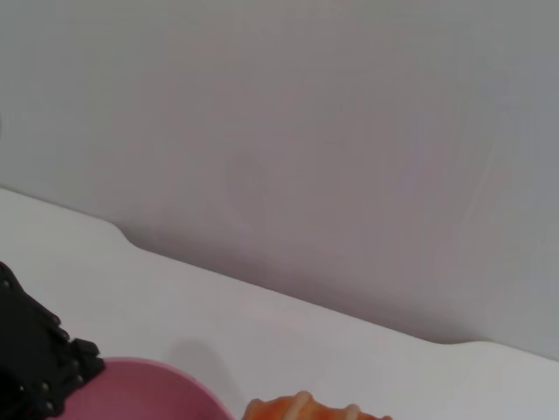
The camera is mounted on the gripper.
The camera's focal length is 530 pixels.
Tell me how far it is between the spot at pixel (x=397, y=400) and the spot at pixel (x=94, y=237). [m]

About 0.337 metres.

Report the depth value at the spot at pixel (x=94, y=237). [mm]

The camera is 552 millimetres from the spot at pixel (x=94, y=237).

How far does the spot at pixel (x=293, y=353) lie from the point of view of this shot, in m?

0.460 metres from the camera.

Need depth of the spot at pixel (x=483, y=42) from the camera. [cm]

34.0 centimetres or so.

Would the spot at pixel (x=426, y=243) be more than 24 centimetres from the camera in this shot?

yes

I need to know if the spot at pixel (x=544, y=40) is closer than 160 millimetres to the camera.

no

